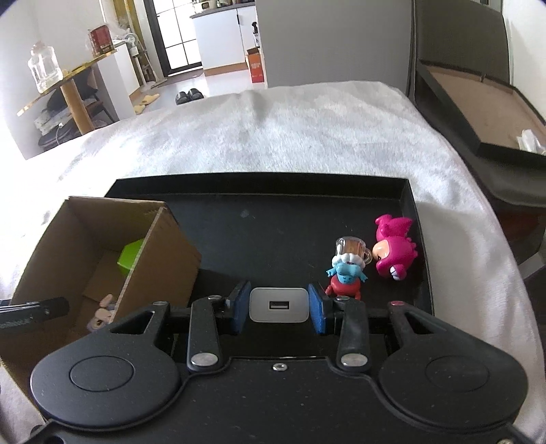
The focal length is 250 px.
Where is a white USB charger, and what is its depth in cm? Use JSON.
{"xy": [278, 304], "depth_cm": 12.1}
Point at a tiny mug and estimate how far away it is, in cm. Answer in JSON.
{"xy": [346, 269], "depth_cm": 20.3}
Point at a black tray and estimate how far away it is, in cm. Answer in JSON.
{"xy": [259, 222], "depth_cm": 27.1}
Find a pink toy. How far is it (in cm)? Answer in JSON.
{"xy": [392, 247], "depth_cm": 20.1}
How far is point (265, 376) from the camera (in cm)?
5.2
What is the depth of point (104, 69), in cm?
113.8
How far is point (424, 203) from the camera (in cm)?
26.2
